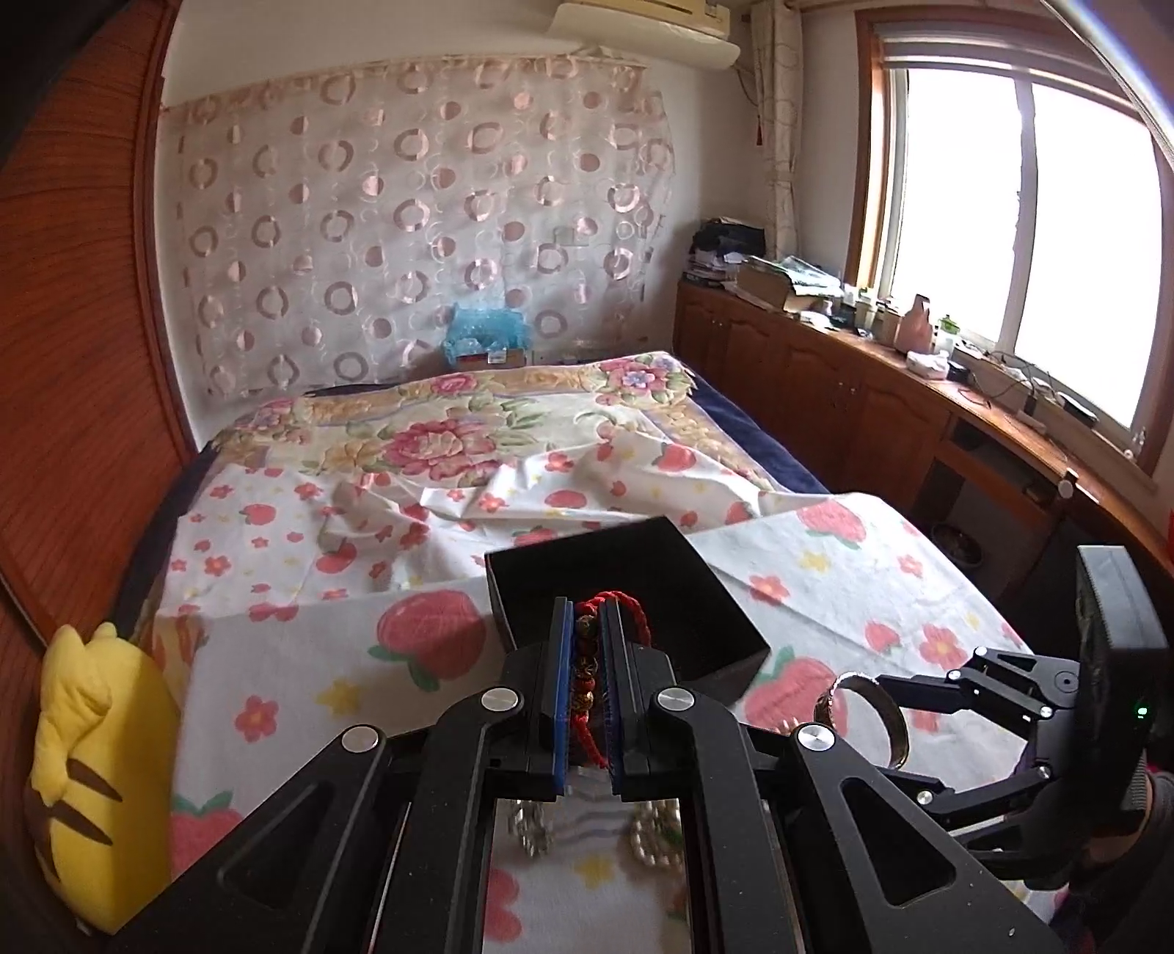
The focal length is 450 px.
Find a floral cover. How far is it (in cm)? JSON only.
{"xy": [376, 475], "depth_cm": 86.3}
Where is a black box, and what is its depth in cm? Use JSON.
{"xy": [715, 647], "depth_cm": 25.6}
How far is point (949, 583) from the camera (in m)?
0.33
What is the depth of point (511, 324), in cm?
187.3
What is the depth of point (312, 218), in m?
1.31
